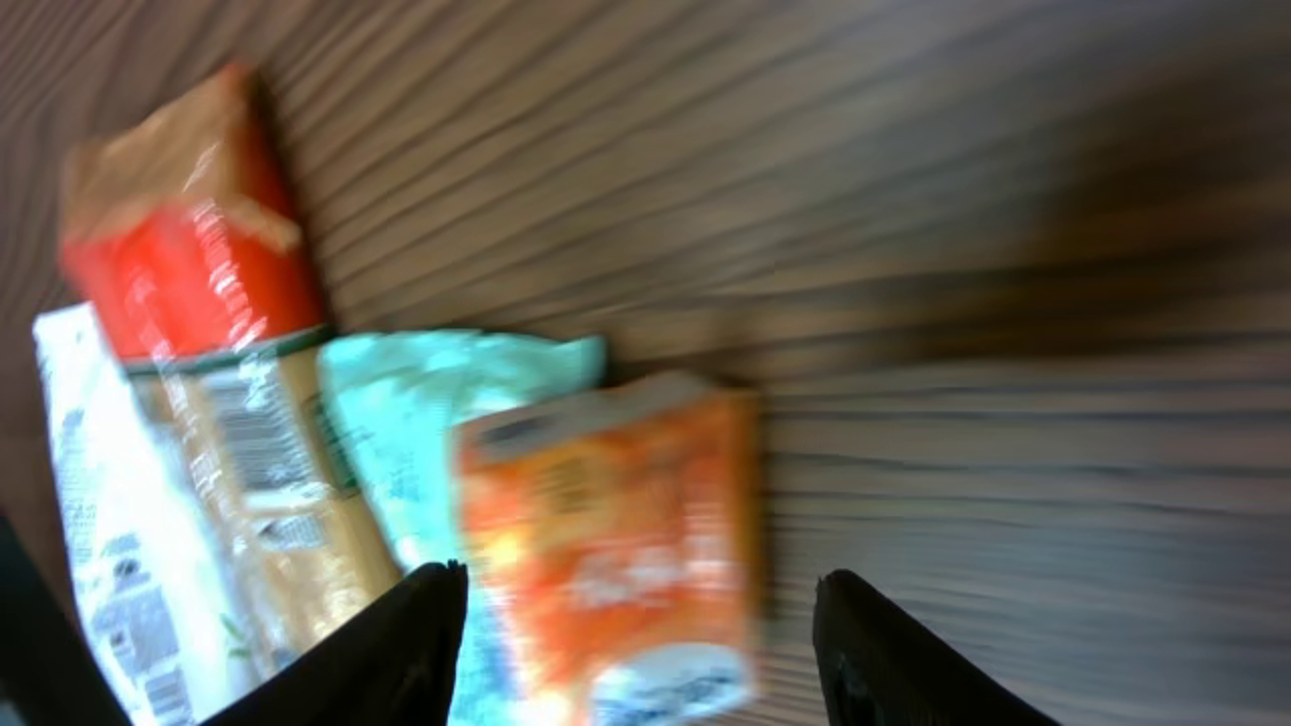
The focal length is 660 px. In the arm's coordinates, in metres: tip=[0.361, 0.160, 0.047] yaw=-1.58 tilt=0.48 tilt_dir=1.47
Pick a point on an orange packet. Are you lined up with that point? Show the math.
Orange packet: at (608, 472)
Going straight down, the gripper lands at: (724, 485)
Gap right in the picture ≈ -0.016 m
Gap up in the picture ≈ 0.006 m
Picture right, in the arm's axes = (cos(yaw), sin(yaw)) = (cos(-1.58), sin(-1.58)) = (-0.009, -1.000)
Picture up, in the arm's axes = (-sin(yaw), cos(yaw)) = (1.000, -0.009)
Move = gap right * picture right + gap up * picture up = -0.016 * (-0.009, -1.000) + 0.006 * (1.000, -0.009) = (0.006, 0.016) m
Goal = tip + move = (0.361, 0.160) + (0.006, 0.016) = (0.367, 0.176) m
Length of the move = sqrt(0.006^2 + 0.016^2) = 0.017 m
Lined up (within 0.02 m)? 0.017 < 0.02, so yes
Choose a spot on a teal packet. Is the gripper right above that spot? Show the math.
Teal packet: at (410, 384)
Going straight down, the gripper lands at: (724, 485)
Gap right in the picture ≈ -0.082 m
Gap up in the picture ≈ 0.002 m
Picture right, in the arm's axes = (cos(yaw), sin(yaw)) = (cos(-1.58), sin(-1.58)) = (-0.009, -1.000)
Picture up, in the arm's axes = (-sin(yaw), cos(yaw)) = (1.000, -0.009)
Move = gap right * picture right + gap up * picture up = -0.082 * (-0.009, -1.000) + 0.002 * (1.000, -0.009) = (0.003, 0.082) m
Goal = tip + move = (0.361, 0.160) + (0.003, 0.082) = (0.364, 0.242) m
Length of the move = sqrt(0.003^2 + 0.082^2) = 0.082 m
Lined up (within 0.02 m)? 0.082 >= 0.02, so no
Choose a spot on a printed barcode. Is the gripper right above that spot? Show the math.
Printed barcode: at (257, 422)
Going straight down, the gripper lands at: (724, 485)
Gap right in the picture ≈ -0.141 m
Gap up in the picture ≈ -0.020 m (measured in the arm's xy plane; from this camera angle, the point appears above the landing spot)
Picture right, in the arm's axes = (cos(yaw), sin(yaw)) = (cos(-1.58), sin(-1.58)) = (-0.009, -1.000)
Picture up, in the arm's axes = (-sin(yaw), cos(yaw)) = (1.000, -0.009)
Move = gap right * picture right + gap up * picture up = -0.141 * (-0.009, -1.000) + (-0.020) * (1.000, -0.009) = (-0.019, 0.141) m
Goal = tip + move = (0.361, 0.160) + (-0.019, 0.141) = (0.342, 0.301) m
Length of the move = sqrt((-0.019)^2 + 0.141^2) = 0.142 m
Lined up (within 0.02 m)? 0.142 >= 0.02, so no
